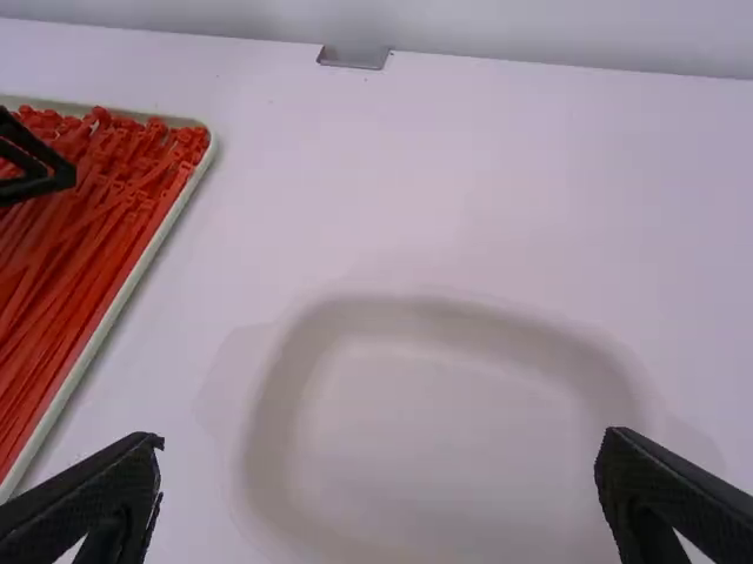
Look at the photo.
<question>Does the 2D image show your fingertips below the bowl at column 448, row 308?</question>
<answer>yes</answer>
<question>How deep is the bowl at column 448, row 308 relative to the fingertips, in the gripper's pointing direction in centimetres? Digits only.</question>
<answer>15.1</answer>
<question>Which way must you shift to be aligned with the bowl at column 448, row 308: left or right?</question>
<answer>right</answer>
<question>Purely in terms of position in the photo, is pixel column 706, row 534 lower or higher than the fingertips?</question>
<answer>lower</answer>
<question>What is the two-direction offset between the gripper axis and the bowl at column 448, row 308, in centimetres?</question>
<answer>3.7 right, 4.7 down</answer>
